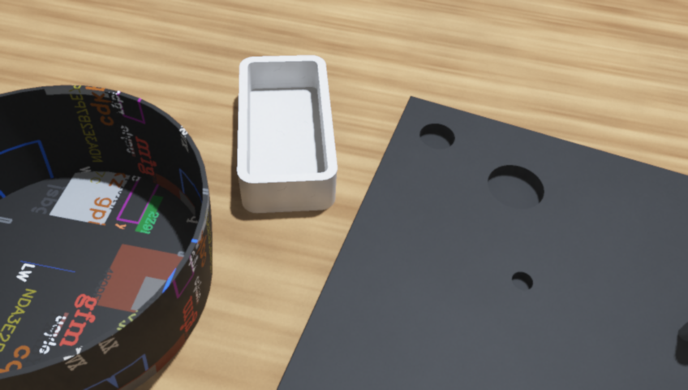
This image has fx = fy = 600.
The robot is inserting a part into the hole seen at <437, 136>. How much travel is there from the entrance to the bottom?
0.7 cm.
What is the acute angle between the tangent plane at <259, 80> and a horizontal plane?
90°.
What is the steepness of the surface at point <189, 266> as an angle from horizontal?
88°.
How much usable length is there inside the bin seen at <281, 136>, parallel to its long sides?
7.3 cm.
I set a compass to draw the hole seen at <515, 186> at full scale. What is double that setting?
2.6 cm.
